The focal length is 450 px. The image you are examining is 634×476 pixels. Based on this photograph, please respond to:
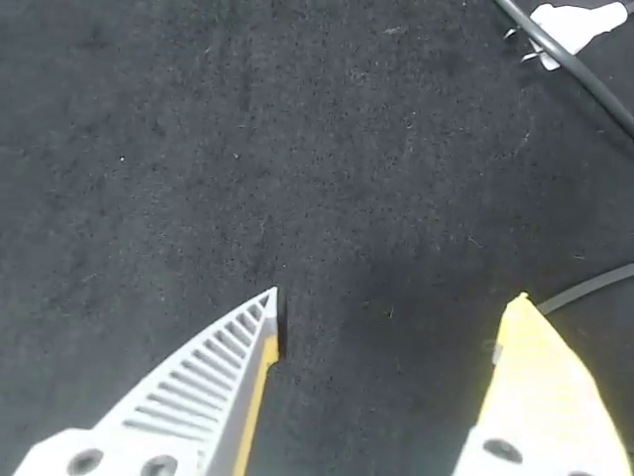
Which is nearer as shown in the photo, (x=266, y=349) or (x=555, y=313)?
(x=266, y=349)

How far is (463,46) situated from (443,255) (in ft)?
0.282

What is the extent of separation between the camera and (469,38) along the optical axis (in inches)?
7.30

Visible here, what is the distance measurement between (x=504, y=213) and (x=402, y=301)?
0.054 m

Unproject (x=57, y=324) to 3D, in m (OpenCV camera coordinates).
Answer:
(-0.093, 0.035, 0.171)

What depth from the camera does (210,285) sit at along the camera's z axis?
0.567 feet

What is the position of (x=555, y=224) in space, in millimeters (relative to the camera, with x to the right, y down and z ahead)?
(98, -3, 179)

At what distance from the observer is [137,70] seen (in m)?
0.180

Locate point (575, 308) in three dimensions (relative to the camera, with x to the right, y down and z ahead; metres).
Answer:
(0.105, 0.030, 0.176)

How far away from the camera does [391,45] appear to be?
184 millimetres

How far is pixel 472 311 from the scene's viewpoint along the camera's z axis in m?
0.175

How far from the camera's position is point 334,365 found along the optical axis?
0.171m

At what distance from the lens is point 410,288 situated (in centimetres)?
17.5

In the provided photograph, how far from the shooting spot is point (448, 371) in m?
0.173

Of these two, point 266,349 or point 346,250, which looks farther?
point 346,250

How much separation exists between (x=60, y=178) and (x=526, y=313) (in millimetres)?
168

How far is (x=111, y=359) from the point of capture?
170 mm

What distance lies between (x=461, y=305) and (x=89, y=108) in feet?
0.540
